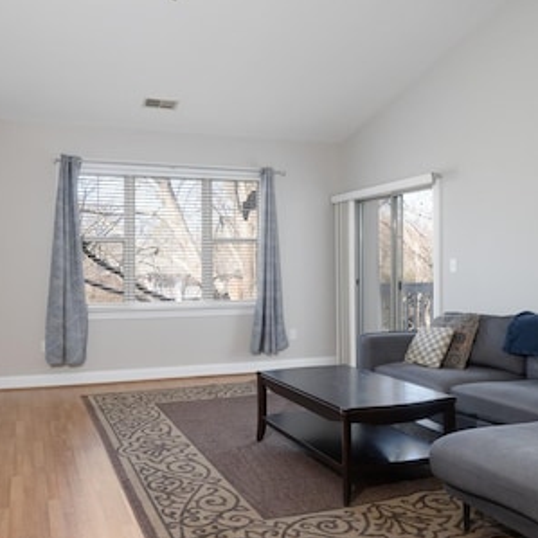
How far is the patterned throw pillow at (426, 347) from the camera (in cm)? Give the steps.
Endpoints: (405, 362), (453, 329)
Real size ≈ 40.6 cm
Apparent size = √((453 - 405)² + (362 - 329)²) = 58 px
Focal length ≈ 590 px
Distance = focal length · real size / apparent size = 590 · 40.6 / 58 = 413.0 cm
